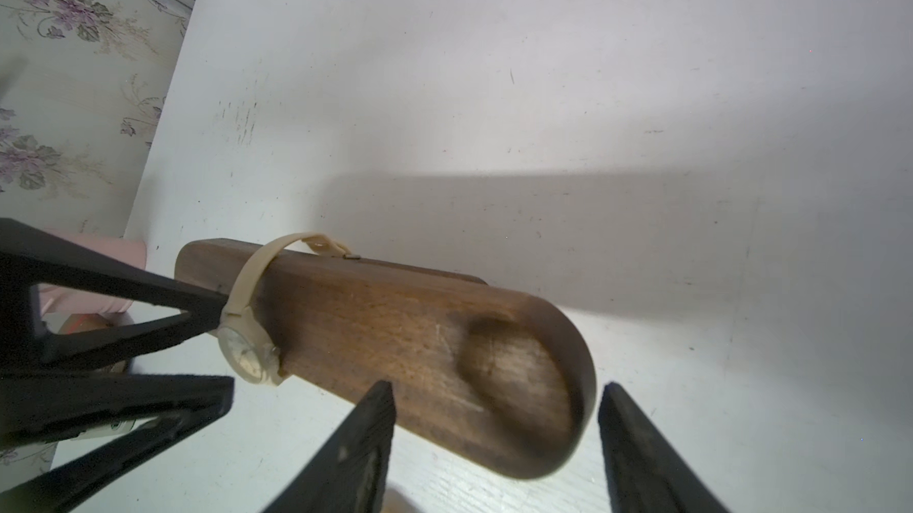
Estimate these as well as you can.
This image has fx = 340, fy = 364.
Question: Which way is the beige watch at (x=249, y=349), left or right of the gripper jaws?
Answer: For the beige watch at (x=249, y=349), it's left.

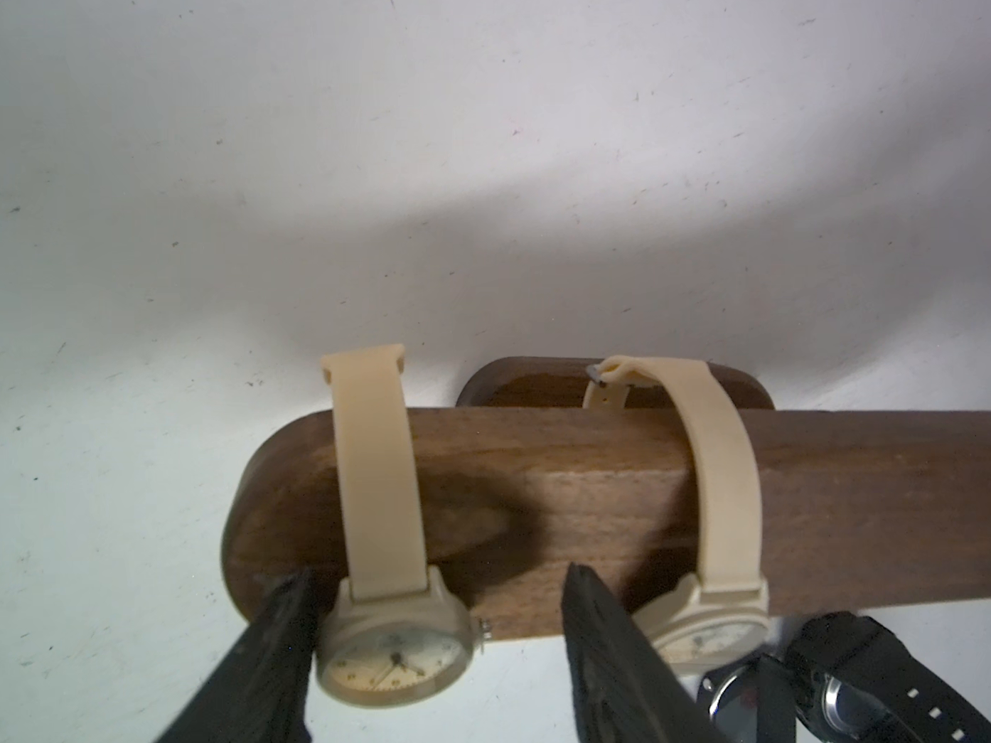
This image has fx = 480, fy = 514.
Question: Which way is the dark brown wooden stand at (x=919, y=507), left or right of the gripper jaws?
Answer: For the dark brown wooden stand at (x=919, y=507), it's right.

